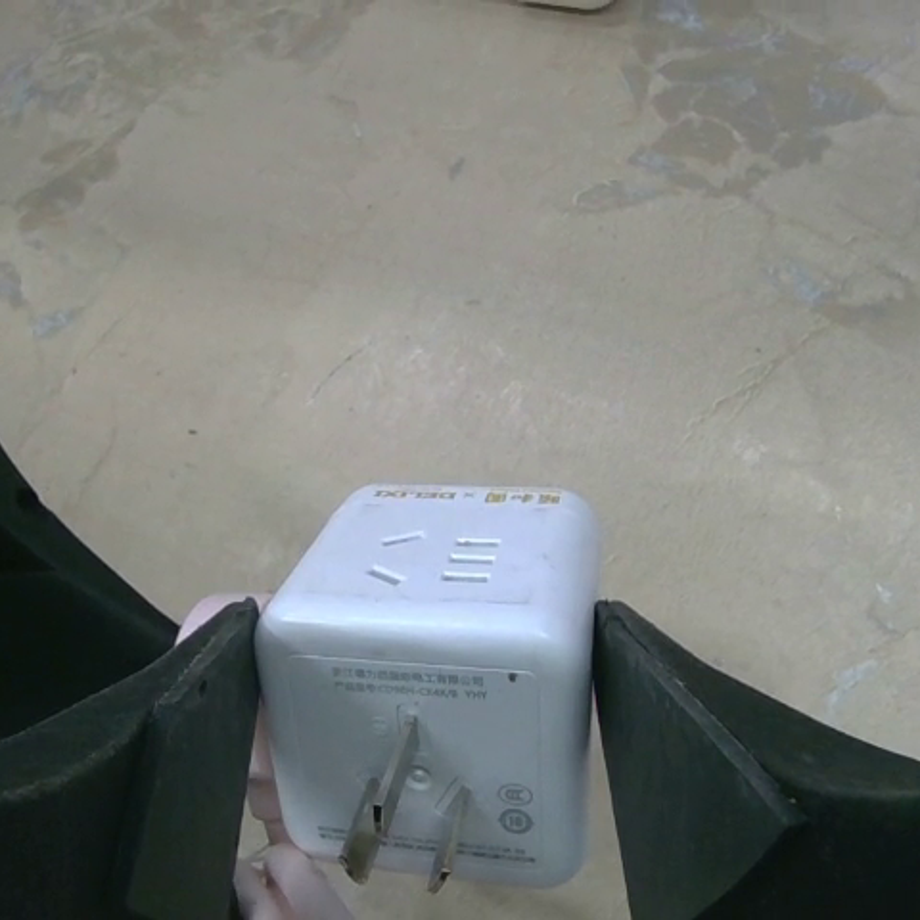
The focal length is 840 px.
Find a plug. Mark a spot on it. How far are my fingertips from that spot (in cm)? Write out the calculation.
Where the fingertips would meet: at (430, 619), depth ~ 14.8 cm
Plug: at (428, 618), depth ~ 13.3 cm
Forward = object depth - fingertip depth = 13.3 - 14.8 = -1.5 cm
Right of the fingertips ~ 0.0 cm
Down from the fingertips ~ -0.3 cm
Distance = sqrt(forward**2 + right**2 + down**2) = sqrt((-1.5)**2 + 0.0**2 + (-0.3)**2) = 1.5 cm
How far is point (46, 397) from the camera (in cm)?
35.4
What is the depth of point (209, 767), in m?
0.112
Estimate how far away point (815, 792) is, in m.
0.066
